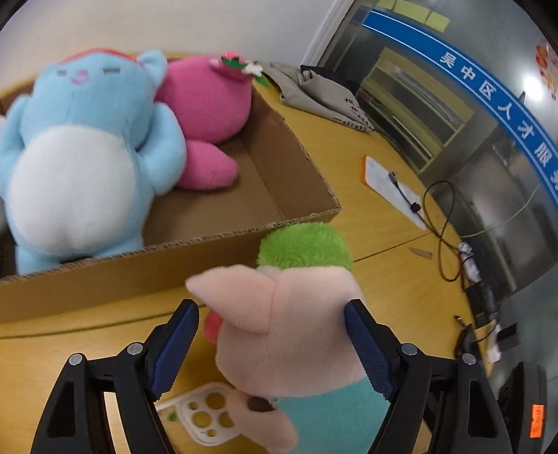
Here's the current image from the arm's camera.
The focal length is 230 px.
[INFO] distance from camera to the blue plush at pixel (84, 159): 9 centimetres
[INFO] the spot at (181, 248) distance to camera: 11 centimetres
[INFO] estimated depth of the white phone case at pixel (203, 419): 12 centimetres
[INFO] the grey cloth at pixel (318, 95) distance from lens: 52 centimetres
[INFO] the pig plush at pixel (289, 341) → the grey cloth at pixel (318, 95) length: 59 centimetres
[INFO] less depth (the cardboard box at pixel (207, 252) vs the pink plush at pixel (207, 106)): The cardboard box
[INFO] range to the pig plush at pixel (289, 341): 11 centimetres
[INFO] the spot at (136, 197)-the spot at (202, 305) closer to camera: The spot at (136, 197)
